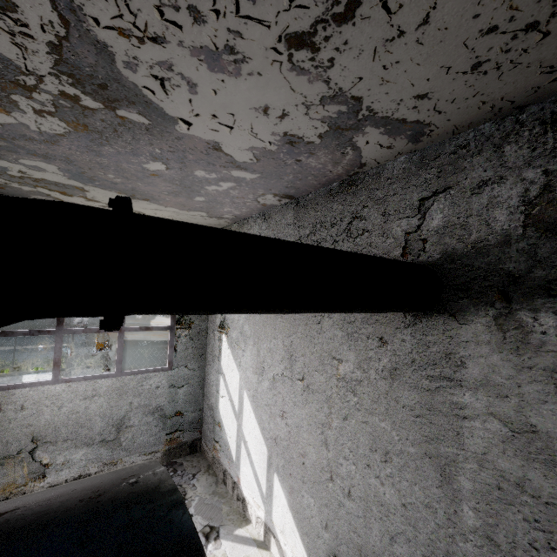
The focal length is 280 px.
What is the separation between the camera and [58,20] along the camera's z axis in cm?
199

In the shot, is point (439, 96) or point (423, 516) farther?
point (423, 516)

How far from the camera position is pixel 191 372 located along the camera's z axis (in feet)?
27.8

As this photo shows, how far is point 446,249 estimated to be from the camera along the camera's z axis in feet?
10.4

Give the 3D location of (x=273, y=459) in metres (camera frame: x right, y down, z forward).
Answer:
(-0.10, 3.62, 5.55)

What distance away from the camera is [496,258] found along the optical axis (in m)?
2.77

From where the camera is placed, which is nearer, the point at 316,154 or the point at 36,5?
the point at 36,5

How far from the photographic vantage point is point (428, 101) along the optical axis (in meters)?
2.63

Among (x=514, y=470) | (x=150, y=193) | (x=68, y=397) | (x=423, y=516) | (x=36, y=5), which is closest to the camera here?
(x=36, y=5)

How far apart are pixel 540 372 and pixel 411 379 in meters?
1.23

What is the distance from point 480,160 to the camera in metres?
2.94

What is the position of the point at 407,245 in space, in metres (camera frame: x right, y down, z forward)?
(1.64, -0.42, 3.54)

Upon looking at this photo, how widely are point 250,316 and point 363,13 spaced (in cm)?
566

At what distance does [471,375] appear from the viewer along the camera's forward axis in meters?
2.88

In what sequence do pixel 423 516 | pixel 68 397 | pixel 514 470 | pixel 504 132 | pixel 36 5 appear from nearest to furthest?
pixel 36 5 < pixel 514 470 < pixel 504 132 < pixel 423 516 < pixel 68 397

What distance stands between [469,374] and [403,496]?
70.1 inches

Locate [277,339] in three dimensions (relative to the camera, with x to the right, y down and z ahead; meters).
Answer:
(-0.03, 1.26, 5.72)

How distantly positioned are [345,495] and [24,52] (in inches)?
242

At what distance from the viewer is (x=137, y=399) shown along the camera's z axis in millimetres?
7613

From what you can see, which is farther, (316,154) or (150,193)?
(150,193)

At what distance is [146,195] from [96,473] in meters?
7.03

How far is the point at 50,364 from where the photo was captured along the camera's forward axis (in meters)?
17.1

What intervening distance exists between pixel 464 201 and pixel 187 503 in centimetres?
813
